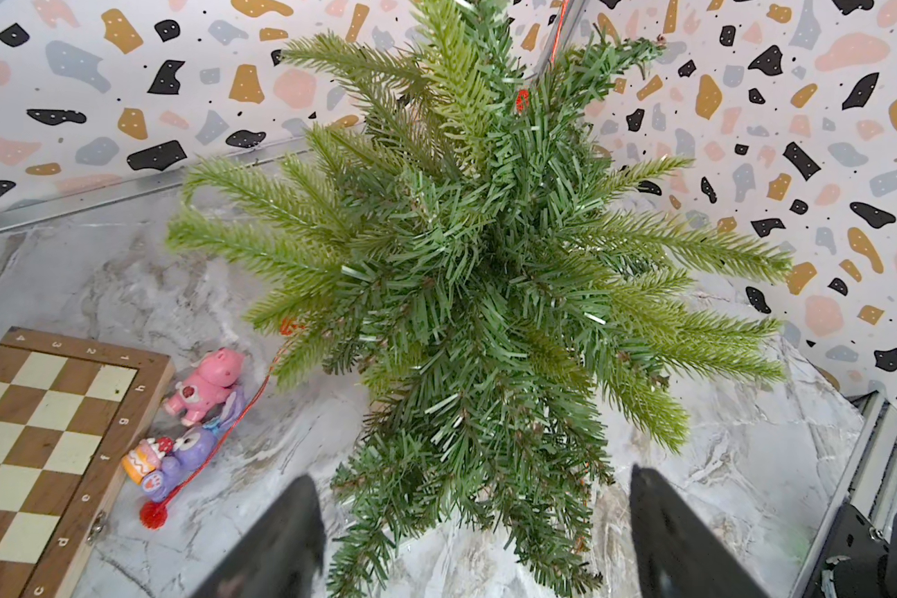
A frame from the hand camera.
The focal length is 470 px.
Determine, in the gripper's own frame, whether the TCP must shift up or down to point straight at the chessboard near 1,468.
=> Move the gripper down.
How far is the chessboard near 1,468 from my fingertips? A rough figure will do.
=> About 419 mm from the chessboard near 1,468.
